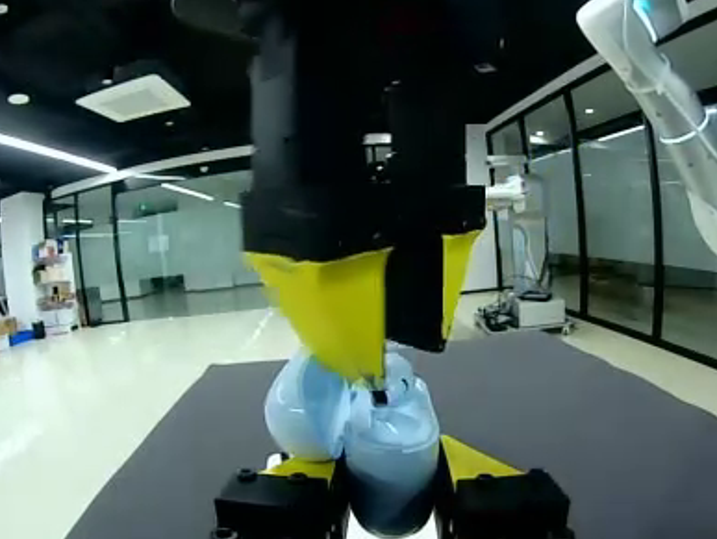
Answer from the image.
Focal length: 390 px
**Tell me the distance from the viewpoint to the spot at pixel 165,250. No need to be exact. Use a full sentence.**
The z-distance from the camera to the spot at pixel 165,250 is 4.99m.

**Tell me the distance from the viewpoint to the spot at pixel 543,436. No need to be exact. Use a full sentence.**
The z-distance from the camera to the spot at pixel 543,436 is 0.35m.

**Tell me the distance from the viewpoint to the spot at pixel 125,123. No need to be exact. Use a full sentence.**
The z-distance from the camera to the spot at pixel 125,123 is 3.83m.

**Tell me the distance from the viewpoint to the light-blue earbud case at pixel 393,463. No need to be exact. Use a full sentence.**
The z-distance from the camera to the light-blue earbud case at pixel 393,463 is 0.09m.

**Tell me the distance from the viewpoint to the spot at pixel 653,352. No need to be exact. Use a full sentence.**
The z-distance from the camera to the spot at pixel 653,352 is 2.12m.

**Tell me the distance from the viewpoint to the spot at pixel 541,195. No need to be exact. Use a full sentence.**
The z-distance from the camera to the spot at pixel 541,195 is 3.16m.

